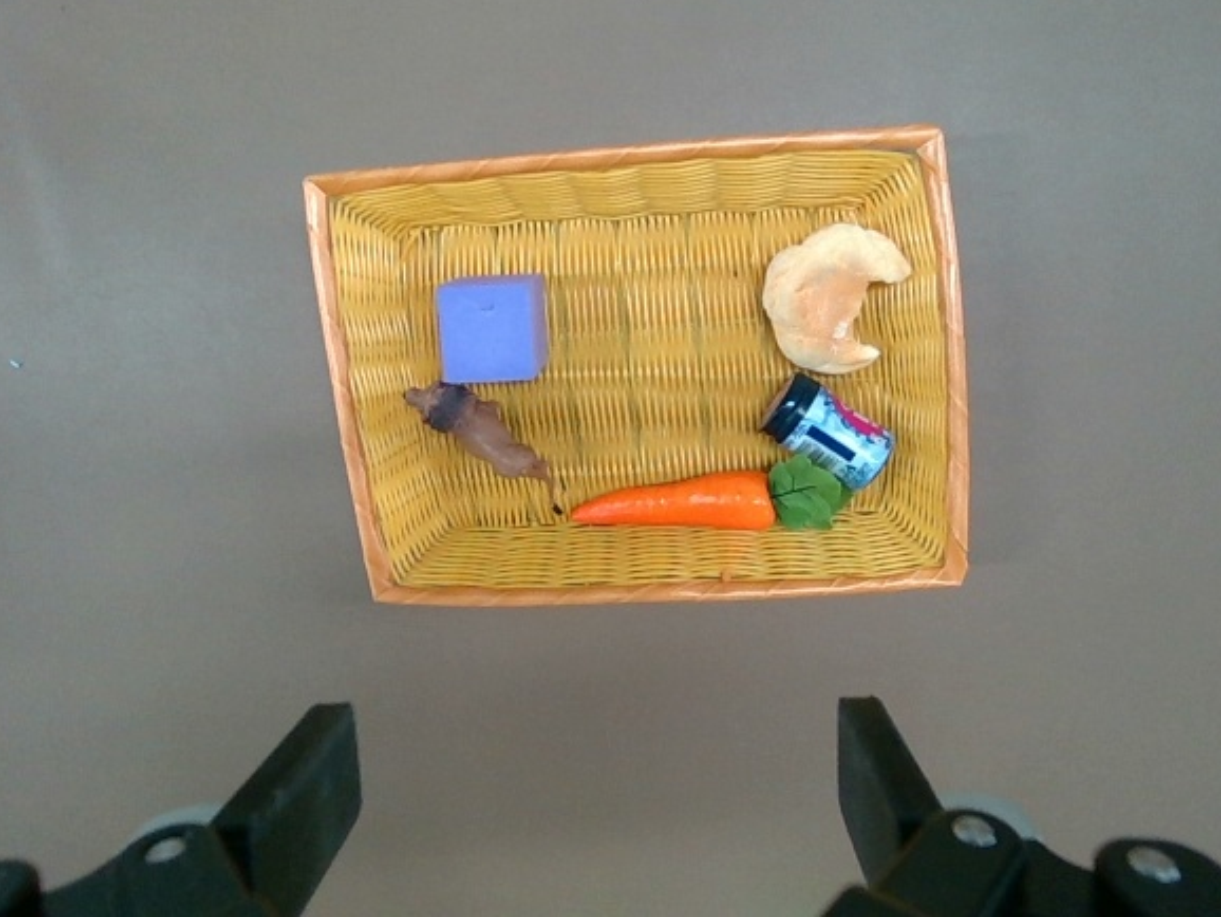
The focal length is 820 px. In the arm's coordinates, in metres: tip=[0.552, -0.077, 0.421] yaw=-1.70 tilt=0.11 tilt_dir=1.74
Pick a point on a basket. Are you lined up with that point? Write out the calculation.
Basket: at (653, 241)
Spot straight below the gripper: (697, 411)
Gap right in the picture ≈ -0.029 m
Gap up in the picture ≈ 0.115 m
Picture right, in the arm's axes = (cos(yaw), sin(yaw)) = (cos(-1.70), sin(-1.70)) = (-0.129, -0.992)
Picture up, in the arm's axes = (-sin(yaw), cos(yaw)) = (0.992, -0.129)
Move = gap right · picture right + gap up · picture up = -0.029 · (-0.129, -0.992) + 0.115 · (0.992, -0.129) = (0.118, 0.014) m
Goal = tip + move = (0.552, -0.077) + (0.118, 0.014) = (0.670, -0.063) m
Distance to move = √(0.118² + 0.014²) = 0.119 m
Lined up (within 0.02 m)? 0.119 ≥ 0.02, so no
